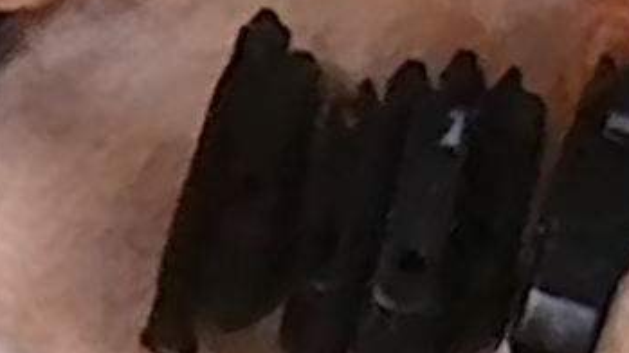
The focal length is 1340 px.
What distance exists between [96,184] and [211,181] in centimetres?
4.1

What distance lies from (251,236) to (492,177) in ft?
0.179

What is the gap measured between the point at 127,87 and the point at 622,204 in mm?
123

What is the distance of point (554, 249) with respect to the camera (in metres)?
0.287

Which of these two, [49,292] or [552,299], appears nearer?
[552,299]

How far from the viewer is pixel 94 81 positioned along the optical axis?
0.334 meters

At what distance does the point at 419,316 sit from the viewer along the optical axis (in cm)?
27.1

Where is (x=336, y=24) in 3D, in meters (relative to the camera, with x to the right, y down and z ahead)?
(0.005, -0.037, 0.328)

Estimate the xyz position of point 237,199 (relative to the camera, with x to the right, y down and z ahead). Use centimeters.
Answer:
(-1.7, 0.5, 30.0)

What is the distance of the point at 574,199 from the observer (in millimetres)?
291

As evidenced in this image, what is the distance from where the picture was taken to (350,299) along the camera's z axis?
0.274 metres

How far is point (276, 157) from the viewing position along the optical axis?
301mm

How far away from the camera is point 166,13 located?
33.5cm

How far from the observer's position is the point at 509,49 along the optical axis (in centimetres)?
31.9

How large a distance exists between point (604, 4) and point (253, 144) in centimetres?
9.2

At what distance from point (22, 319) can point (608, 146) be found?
139 mm

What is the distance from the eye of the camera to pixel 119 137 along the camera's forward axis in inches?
12.99

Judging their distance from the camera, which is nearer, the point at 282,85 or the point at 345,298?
the point at 345,298

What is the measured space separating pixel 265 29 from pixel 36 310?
0.083 meters

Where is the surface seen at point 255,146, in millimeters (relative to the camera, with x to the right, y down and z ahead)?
(-13, -7, 301)

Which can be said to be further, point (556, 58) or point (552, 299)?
point (556, 58)
